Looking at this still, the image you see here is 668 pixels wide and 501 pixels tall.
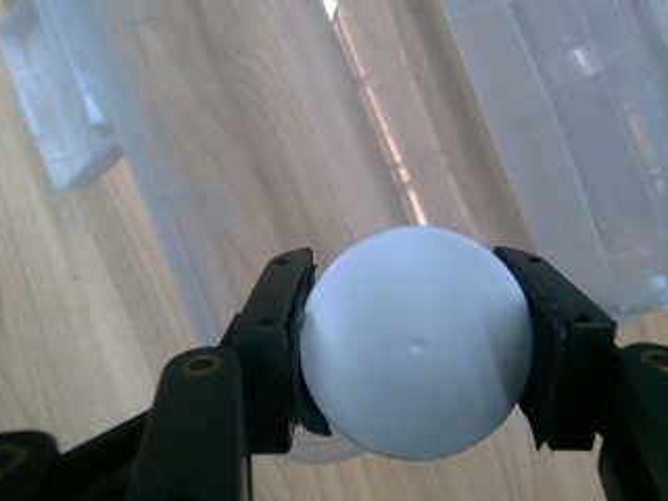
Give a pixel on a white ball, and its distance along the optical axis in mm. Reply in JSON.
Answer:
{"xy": [414, 343], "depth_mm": 78}

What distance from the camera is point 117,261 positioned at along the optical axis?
23.9 cm

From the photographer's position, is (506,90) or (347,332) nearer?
(347,332)

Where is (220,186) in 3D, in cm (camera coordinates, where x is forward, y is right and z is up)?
(24.8, -6.0, 3.4)

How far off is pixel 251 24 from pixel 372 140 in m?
0.09

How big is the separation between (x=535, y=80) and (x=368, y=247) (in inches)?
9.92

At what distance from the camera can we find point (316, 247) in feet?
0.82

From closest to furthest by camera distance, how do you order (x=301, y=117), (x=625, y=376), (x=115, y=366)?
(x=625, y=376) < (x=115, y=366) < (x=301, y=117)

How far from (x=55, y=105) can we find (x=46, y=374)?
5.13 inches

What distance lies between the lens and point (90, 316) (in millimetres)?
235

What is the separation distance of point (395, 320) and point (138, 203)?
201 millimetres

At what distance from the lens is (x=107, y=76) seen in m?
0.15

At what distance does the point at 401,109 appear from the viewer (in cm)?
26.4

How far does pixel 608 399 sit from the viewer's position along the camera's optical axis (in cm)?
6.9

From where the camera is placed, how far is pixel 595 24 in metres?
0.28

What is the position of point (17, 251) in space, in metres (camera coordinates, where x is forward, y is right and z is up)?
(0.233, -0.155, -0.001)

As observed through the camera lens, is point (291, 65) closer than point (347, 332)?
No

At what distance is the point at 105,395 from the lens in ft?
0.76
